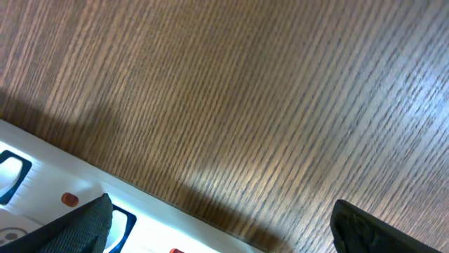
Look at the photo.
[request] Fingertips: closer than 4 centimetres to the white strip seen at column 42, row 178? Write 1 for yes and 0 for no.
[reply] 0
